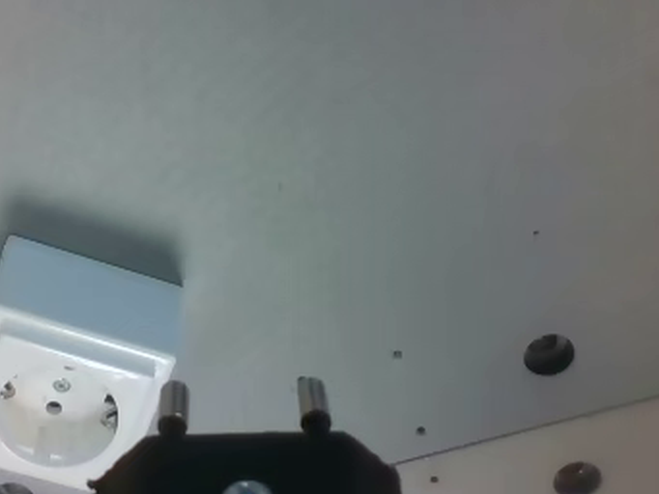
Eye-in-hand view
the spot at pixel (296, 417) z-depth (millimetres)	436
closest between the spot at pixel (414, 487) and the spot at pixel (157, 188)	spot at pixel (157, 188)
depth to the spot at pixel (584, 29) (millimetres)	375
depth reading for the spot at pixel (387, 373) (millimetres)	429
